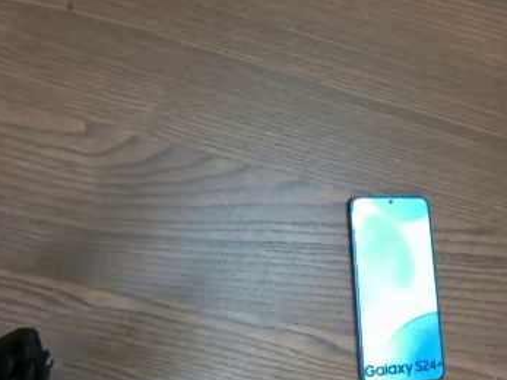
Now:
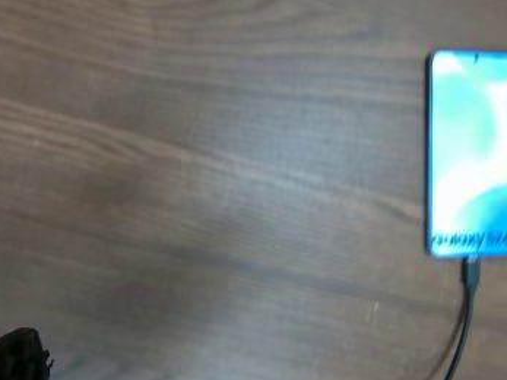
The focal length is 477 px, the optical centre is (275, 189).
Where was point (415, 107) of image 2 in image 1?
[341, 247]
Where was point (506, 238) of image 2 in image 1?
[432, 366]
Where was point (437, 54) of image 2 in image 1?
[357, 200]
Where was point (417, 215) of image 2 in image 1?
[349, 347]
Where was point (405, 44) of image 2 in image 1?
[328, 191]
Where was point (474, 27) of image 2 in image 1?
[386, 173]
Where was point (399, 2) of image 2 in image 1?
[321, 155]
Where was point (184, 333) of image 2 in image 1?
out of view
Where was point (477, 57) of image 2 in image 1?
[391, 202]
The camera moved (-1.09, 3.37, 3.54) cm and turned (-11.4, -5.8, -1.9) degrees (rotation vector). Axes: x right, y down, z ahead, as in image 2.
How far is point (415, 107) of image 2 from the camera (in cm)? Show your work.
In image 1: (341, 247)
Lens distortion: small
With the camera's turn undone = (341, 247) rotated by (11.4, 5.8, 1.9) degrees = (390, 155)
Shift in y = 155 - 107 = 48 px
Pixels from centre = 155 - 189 = -34 px
Depth = (focal length * move down - pixels from centre * move ahead) / shift = (477 * 3.37 - (-34) * 3.54) / 48 = (1607.49 - (-120.36)) / 48 = 1727.85 / 48 = 36.0 cm
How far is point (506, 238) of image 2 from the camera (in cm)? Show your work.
In image 1: (432, 366)
Lens distortion: small
With the camera's turn undone = (432, 366) rotated by (11.4, 5.8, 1.9) degrees = (473, 274)
Shift in y = 274 - 238 = 36 px
Pixels from centre = 274 - 189 = 85 px
Depth = (focal length * move down - pixels from centre * move ahead) / shift = (477 * 3.37 - 85 * 3.54) / 36 = (1607.49 - 300.9) / 36 = 1306.59 / 36 = 36.3 cm
